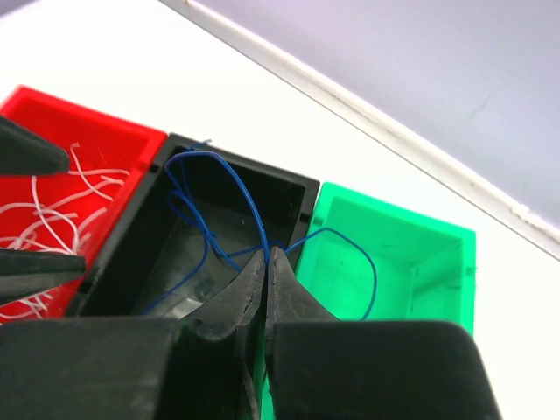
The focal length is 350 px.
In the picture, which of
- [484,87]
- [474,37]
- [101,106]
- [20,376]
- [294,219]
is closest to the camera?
[20,376]

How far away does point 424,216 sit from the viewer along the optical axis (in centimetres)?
25.9

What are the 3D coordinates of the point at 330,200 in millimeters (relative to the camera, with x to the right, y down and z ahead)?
(35, -8, 251)

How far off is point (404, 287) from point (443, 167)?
166mm

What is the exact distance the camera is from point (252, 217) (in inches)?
12.55

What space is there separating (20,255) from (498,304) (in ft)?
1.171

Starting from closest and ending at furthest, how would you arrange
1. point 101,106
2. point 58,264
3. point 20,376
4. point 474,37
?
point 20,376 < point 58,264 < point 474,37 < point 101,106

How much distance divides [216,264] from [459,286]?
0.618 ft

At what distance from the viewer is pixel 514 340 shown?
0.988 feet

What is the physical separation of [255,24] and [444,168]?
0.957 feet

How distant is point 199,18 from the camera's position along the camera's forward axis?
452mm

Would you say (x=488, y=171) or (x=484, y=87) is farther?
(x=488, y=171)

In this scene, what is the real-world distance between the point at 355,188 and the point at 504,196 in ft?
0.562

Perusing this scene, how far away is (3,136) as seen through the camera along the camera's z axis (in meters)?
0.125

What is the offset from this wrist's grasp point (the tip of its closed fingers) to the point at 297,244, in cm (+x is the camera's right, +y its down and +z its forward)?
(1.5, 0.2, 8.3)

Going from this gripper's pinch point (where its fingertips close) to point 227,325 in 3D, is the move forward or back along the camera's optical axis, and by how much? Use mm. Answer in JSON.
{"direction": "back", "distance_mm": 79}

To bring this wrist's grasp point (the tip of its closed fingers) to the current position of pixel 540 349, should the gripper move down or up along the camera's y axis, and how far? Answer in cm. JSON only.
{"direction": "down", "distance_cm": 10.1}

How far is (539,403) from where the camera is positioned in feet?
0.916

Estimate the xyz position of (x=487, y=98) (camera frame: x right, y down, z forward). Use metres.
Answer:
(0.195, -0.108, 0.323)

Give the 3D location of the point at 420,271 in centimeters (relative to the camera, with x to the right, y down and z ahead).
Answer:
(12.3, 5.2, 30.5)

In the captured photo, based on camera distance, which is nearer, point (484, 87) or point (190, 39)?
point (484, 87)

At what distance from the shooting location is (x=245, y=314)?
3.14 inches

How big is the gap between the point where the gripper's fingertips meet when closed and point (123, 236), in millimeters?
119

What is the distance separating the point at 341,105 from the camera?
0.418 meters

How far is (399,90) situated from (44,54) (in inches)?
15.48

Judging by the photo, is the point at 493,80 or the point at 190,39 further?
the point at 190,39

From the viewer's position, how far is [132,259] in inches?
9.46
